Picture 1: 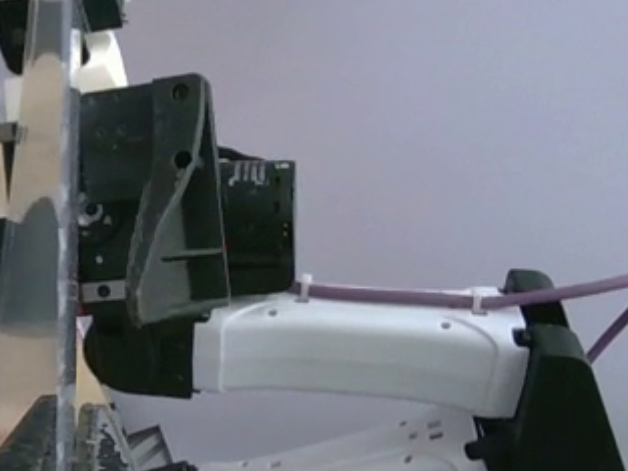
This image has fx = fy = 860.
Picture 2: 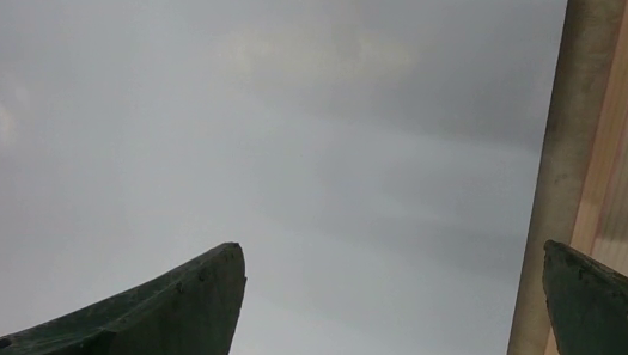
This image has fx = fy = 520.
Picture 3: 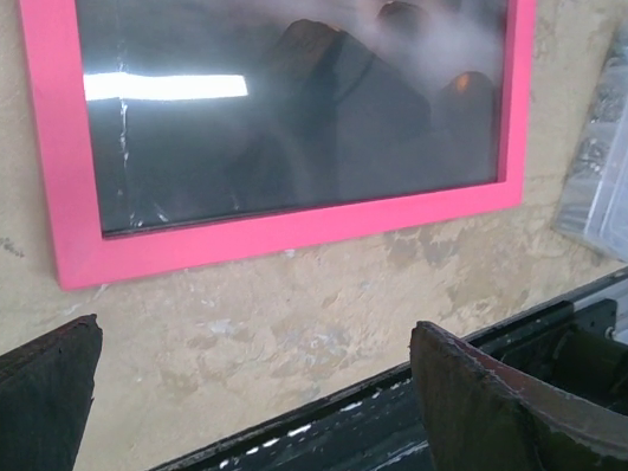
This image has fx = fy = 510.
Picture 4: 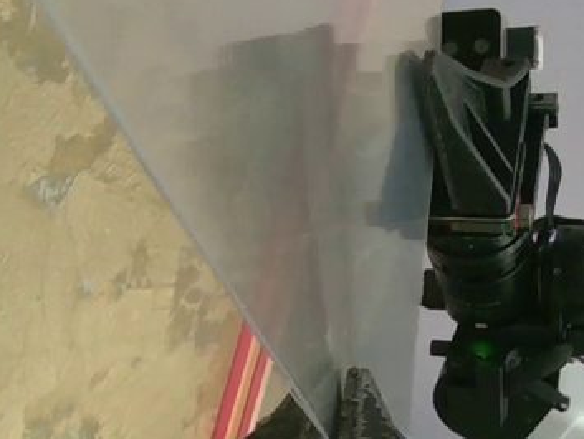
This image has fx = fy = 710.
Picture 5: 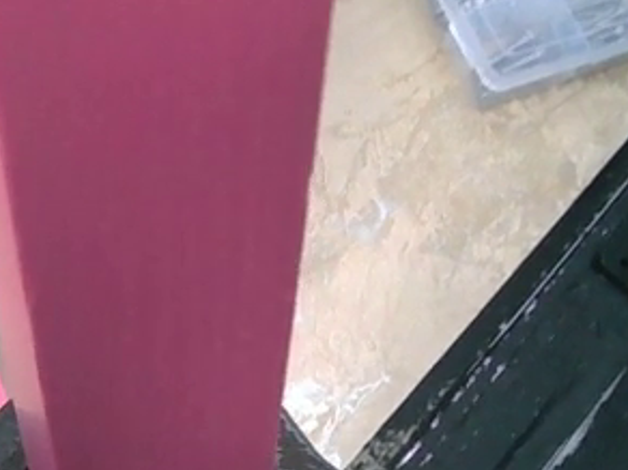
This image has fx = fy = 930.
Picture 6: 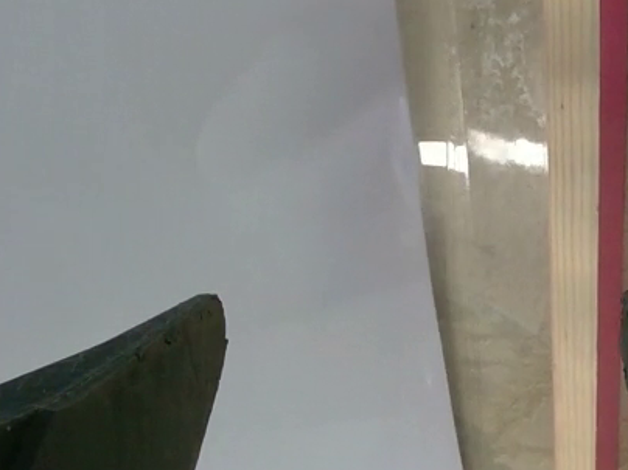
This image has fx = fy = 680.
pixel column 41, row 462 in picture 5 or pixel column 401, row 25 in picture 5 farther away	pixel column 401, row 25 in picture 5
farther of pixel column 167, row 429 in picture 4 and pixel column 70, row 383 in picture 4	pixel column 167, row 429 in picture 4
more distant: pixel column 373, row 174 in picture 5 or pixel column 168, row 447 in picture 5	pixel column 373, row 174 in picture 5
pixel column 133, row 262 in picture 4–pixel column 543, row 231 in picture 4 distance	20.5 cm
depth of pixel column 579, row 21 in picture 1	81.5 cm
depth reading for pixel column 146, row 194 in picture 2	27.0 cm
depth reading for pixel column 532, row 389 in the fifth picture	52.1 cm
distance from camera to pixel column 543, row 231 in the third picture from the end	36.0 cm
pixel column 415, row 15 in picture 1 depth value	83.8 cm
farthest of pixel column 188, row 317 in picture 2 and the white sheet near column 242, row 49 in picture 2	the white sheet near column 242, row 49 in picture 2
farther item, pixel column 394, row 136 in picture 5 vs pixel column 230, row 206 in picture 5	pixel column 394, row 136 in picture 5
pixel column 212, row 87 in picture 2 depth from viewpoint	21.3 cm
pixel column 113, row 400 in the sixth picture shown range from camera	10.2 cm
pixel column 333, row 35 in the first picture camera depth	85.1 cm
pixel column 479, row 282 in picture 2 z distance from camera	20.0 cm
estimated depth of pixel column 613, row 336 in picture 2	9.2 cm
